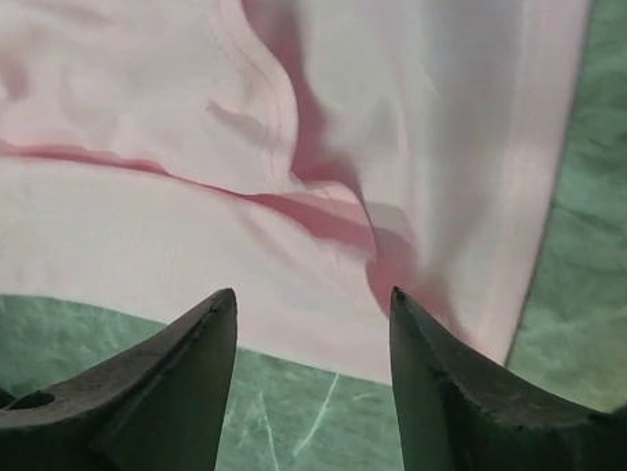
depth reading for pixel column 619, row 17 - 16 centimetres
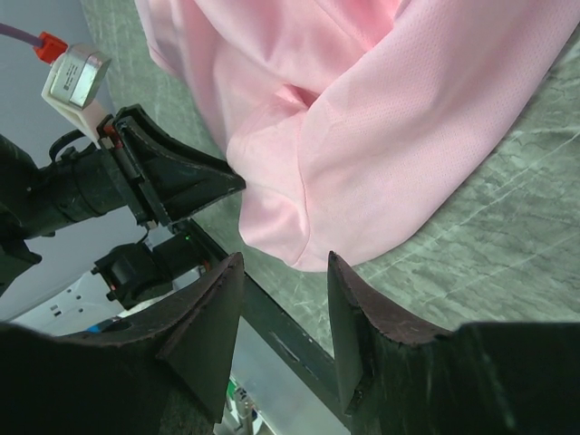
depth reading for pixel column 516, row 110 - 15 centimetres
